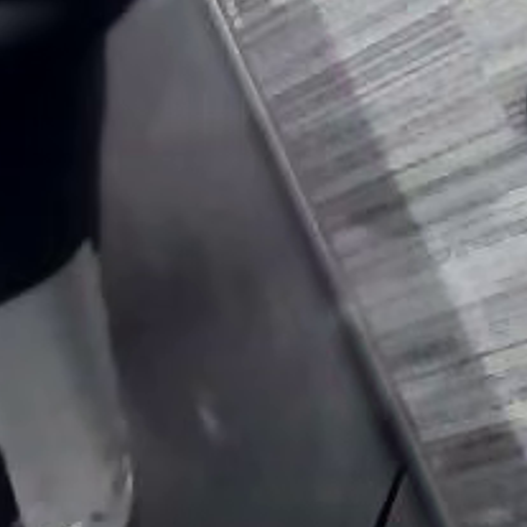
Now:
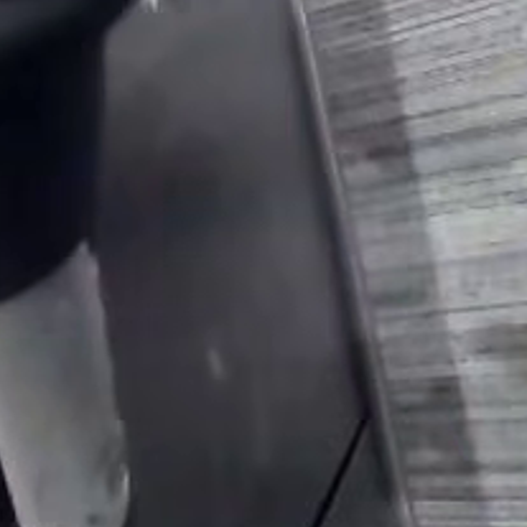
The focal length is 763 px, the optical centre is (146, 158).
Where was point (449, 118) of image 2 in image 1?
[434, 164]
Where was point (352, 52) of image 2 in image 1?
[328, 121]
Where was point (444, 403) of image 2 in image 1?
[499, 453]
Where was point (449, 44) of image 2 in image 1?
[417, 96]
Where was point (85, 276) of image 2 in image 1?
on the gripper
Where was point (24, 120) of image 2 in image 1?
on the gripper
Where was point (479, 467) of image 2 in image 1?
out of view
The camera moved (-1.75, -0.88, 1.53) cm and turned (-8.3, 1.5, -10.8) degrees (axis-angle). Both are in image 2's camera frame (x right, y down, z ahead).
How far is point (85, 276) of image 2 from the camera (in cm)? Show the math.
Match in image 1: it moves with the camera, so can't triangulate
Estimated depth ≈ 6.8 cm
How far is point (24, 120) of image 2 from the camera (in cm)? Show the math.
Match in image 1: it moves with the camera, so can't triangulate
Estimated depth ≈ 5.4 cm
